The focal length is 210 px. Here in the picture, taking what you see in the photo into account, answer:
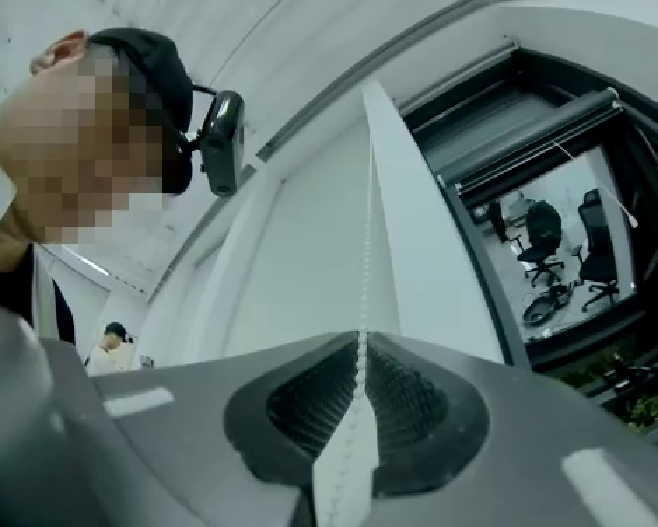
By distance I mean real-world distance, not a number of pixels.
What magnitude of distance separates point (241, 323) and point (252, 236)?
438 millimetres

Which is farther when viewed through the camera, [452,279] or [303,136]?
[303,136]

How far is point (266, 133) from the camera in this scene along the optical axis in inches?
45.80

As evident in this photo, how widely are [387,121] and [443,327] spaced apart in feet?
1.600

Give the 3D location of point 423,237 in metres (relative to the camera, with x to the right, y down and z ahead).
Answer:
(0.113, -0.030, 0.235)

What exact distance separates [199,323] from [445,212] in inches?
36.87

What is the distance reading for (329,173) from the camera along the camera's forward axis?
0.869 metres

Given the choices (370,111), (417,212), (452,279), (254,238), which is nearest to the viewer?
(452,279)

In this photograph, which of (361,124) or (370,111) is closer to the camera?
(370,111)

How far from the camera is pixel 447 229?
215 mm

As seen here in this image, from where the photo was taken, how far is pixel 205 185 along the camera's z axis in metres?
1.705

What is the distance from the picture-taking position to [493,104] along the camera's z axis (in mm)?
659

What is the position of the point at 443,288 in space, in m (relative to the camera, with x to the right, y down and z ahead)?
(0.115, 0.028, 0.196)

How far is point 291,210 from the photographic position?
954 millimetres

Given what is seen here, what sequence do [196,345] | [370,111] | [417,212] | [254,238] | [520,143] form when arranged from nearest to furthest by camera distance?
[417,212], [520,143], [370,111], [196,345], [254,238]

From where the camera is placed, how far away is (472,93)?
2.241 ft

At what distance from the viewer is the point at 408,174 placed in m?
0.303

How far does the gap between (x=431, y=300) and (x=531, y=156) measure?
54.5 cm

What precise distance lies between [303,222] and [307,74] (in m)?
0.965

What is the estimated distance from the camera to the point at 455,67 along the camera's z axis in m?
0.634

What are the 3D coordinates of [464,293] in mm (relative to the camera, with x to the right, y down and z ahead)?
(129, 33, 180)

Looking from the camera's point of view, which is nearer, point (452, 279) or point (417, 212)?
point (452, 279)

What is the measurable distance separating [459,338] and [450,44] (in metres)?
1.220
